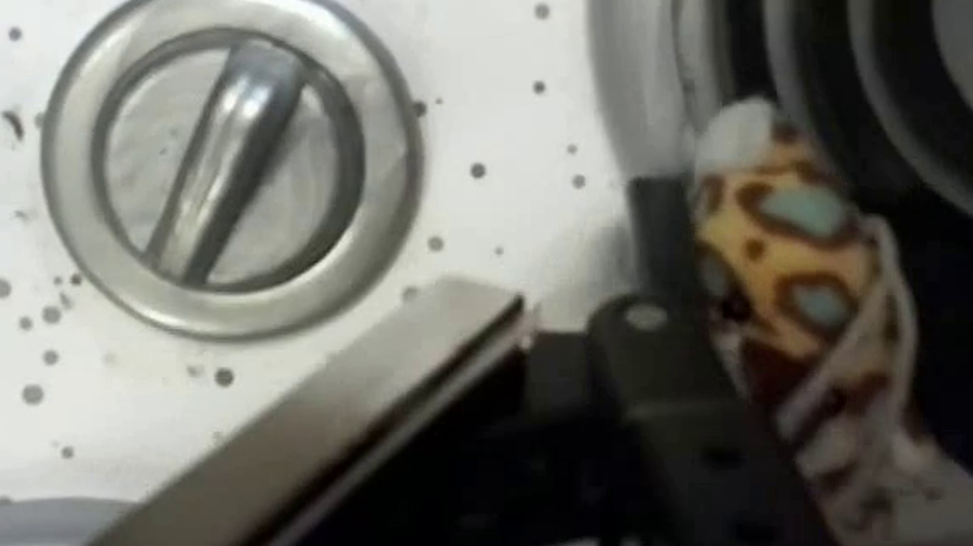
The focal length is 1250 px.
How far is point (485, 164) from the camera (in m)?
0.187
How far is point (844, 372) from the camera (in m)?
0.122
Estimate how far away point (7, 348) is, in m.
0.186
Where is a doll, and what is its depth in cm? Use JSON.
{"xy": [796, 253], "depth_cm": 14.0}
